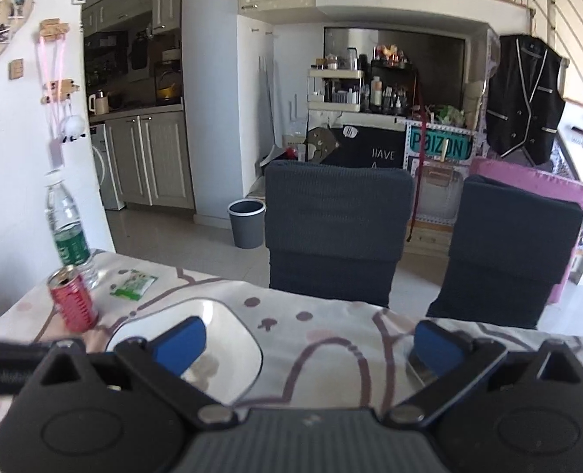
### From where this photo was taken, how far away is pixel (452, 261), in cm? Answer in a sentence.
The estimated depth of pixel (452, 261) from the camera is 91.1 cm.

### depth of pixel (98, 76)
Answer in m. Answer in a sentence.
From where the picture was taken, pixel (98, 76) is about 2.447 m away.

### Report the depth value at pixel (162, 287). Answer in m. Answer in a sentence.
Looking through the camera, pixel (162, 287) is about 0.529 m away.

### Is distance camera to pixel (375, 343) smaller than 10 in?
no

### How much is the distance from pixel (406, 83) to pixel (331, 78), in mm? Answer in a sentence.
The actual distance between pixel (406, 83) and pixel (331, 78) is close to 471 mm.

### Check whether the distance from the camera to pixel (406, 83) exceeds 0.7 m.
yes

